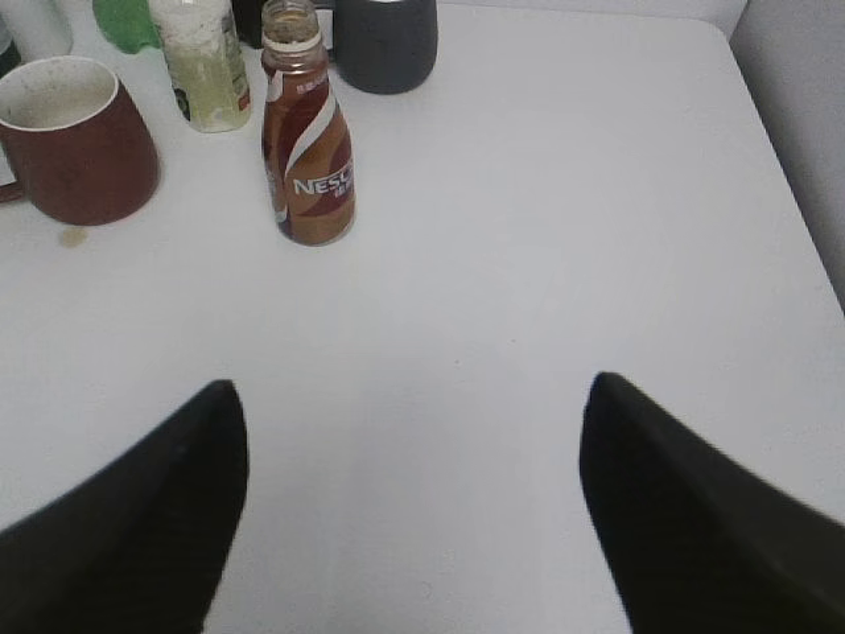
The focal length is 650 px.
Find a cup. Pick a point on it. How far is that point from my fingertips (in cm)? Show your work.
Where the fingertips would meet: at (419, 428), depth ≈ 12.1 cm
Cup: at (74, 135), depth ≈ 39.0 cm
Forward = object depth - fingertip depth = 39.0 - 12.1 = 26.9 cm
Right of the fingertips ≈ -20.8 cm
Down from the fingertips ≈ -11.9 cm
Distance = √(forward² + right² + down²) = √(26.9² + (-20.8)² + (-11.9)²) = 36.0 cm
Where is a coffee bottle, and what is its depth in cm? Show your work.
Position in the image: (306, 144)
Opposite edges: (264, 124), (343, 119)
Size in the image = √((343 - 264)² + (124 - 119)²) = 79 px
Real size ≈ 4.6 cm
Depth = focal length × real size / size in the image = 650 × 4.6 / 79 = 37.8 cm
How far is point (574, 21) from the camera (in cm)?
62.2
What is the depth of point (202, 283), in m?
0.421
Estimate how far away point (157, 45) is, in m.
0.568
